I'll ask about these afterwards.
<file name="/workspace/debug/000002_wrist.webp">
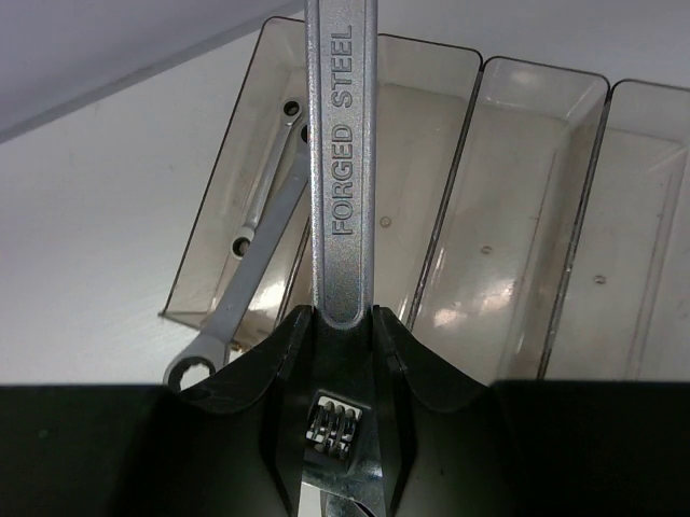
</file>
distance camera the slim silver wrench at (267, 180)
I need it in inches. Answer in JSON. {"value_in": 13.4}
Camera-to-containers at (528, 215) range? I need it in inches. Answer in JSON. {"value_in": 12.2}
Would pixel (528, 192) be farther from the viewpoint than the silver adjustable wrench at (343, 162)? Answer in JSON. {"value": true}
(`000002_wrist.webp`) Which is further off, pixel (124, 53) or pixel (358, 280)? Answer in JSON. {"value": "pixel (124, 53)"}
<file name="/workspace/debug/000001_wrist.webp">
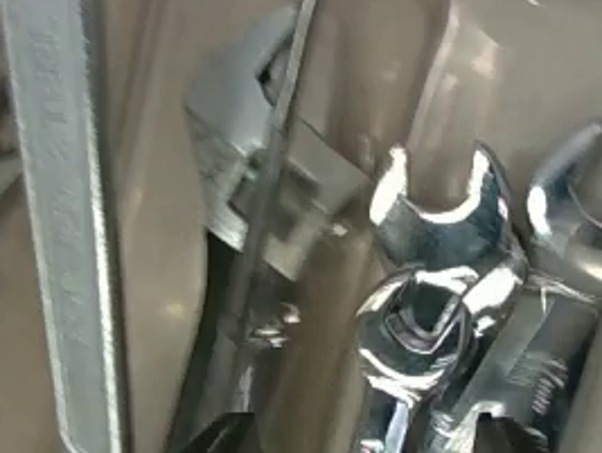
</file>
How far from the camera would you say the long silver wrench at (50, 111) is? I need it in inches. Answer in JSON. {"value_in": 7.5}
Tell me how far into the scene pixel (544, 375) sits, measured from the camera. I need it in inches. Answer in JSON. {"value_in": 7.6}
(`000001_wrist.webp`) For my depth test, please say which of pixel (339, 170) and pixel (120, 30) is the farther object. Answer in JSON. {"value": "pixel (120, 30)"}
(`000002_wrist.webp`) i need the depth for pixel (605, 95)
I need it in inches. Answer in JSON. {"value_in": 10.2}
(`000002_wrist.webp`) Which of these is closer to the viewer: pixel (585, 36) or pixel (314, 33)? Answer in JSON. {"value": "pixel (314, 33)"}
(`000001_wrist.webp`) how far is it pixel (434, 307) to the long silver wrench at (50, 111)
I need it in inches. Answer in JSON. {"value_in": 3.6}
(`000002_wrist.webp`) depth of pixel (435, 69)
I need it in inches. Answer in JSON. {"value_in": 12.1}
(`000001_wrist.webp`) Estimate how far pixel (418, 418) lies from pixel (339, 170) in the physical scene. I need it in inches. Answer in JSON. {"value_in": 2.4}
